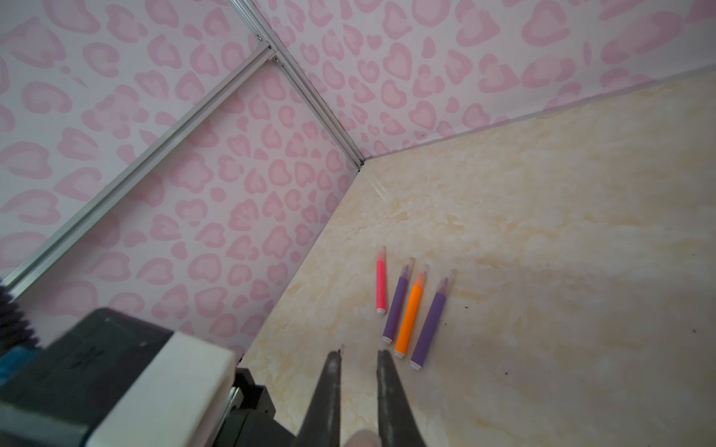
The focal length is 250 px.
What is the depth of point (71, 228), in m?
0.44
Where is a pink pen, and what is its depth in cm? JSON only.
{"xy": [381, 253], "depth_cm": 48.9}
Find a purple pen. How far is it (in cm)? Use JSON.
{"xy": [441, 297], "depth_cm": 35.0}
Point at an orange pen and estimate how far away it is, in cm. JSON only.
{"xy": [414, 301], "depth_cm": 37.2}
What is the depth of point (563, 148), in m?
0.38
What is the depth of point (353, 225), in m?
0.63
